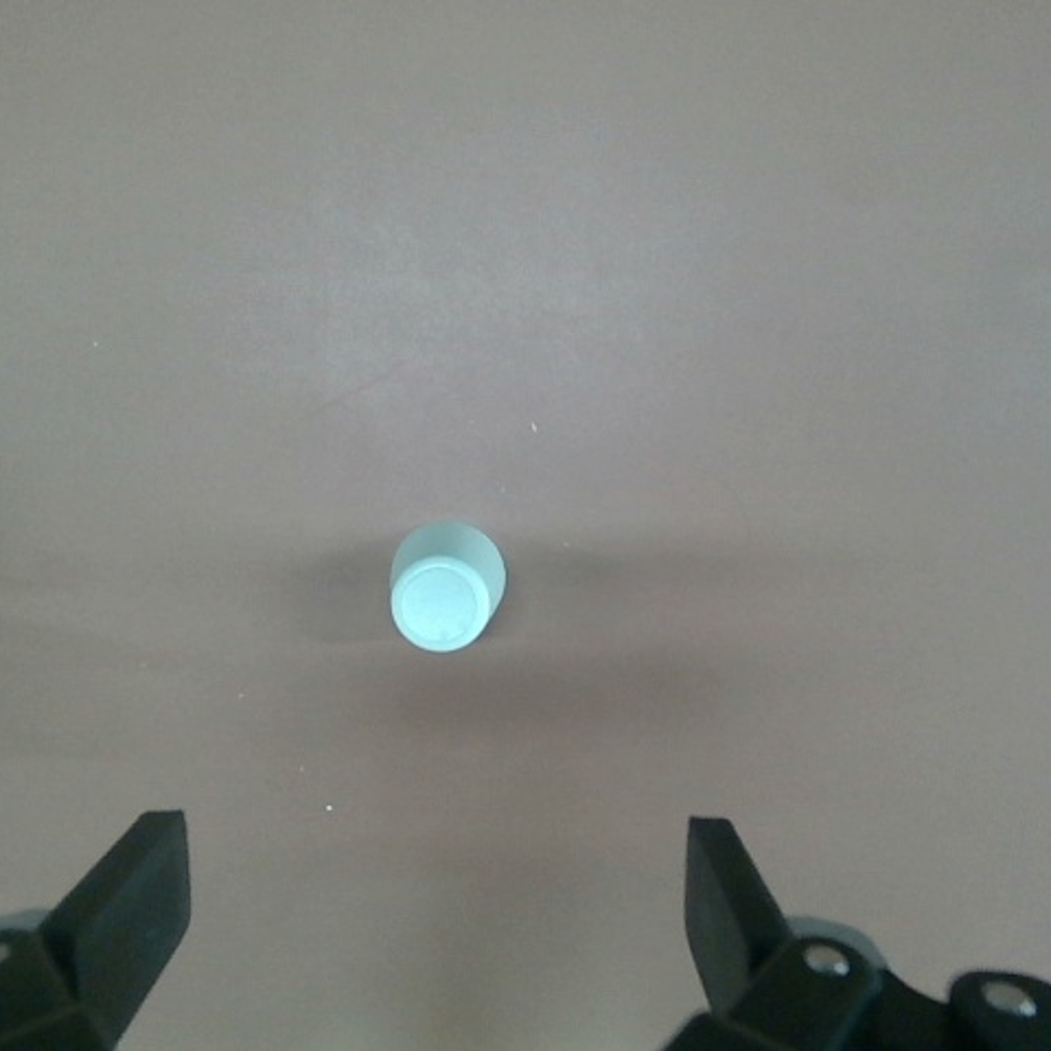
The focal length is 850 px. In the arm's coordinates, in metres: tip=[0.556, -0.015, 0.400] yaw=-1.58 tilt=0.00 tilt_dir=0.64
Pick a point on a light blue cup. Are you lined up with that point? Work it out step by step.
Light blue cup: pixel (445, 570)
Where the gripper would land: (479, 567)
Gap right in the picture ≈ -0.019 m
Gap up in the picture ≈ 0.001 m
Picture right, in the arm's axes = (cos(yaw), sin(yaw)) = (cos(-1.58), sin(-1.58)) = (-0.009, -1.000)
Picture up, in the arm's axes = (-sin(yaw), cos(yaw)) = (1.000, -0.009)
Move = gap right * picture right + gap up * picture up = -0.019 * (-0.009, -1.000) + 0.001 * (1.000, -0.009) = (0.001, 0.019) m
Target = tip + move = (0.556, -0.015) + (0.001, 0.019) = (0.557, 0.004) m
Distance to move = sqrt(0.001^2 + 0.019^2) = 0.019 m
Lined up (within 0.02 m)? 0.019 < 0.02, so yes
